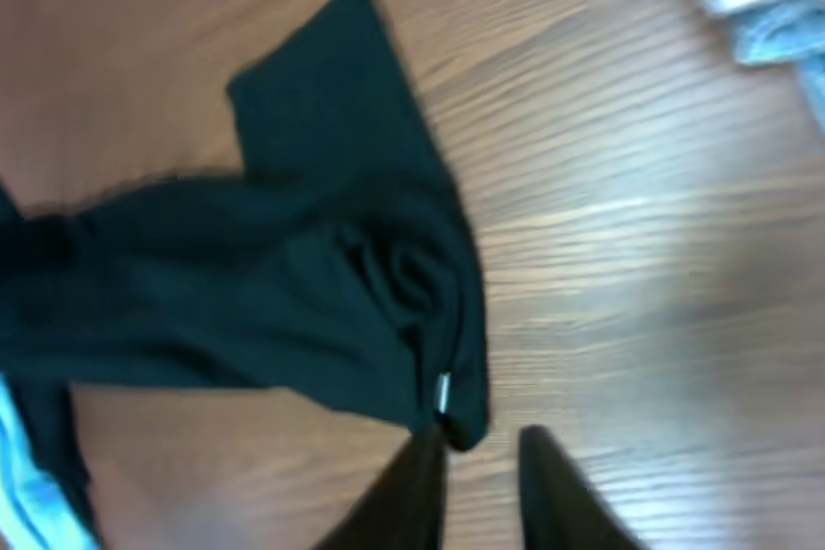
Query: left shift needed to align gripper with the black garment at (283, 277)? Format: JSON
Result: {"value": true}
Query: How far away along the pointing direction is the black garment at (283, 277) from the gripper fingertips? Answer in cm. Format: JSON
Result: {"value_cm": 30.0}
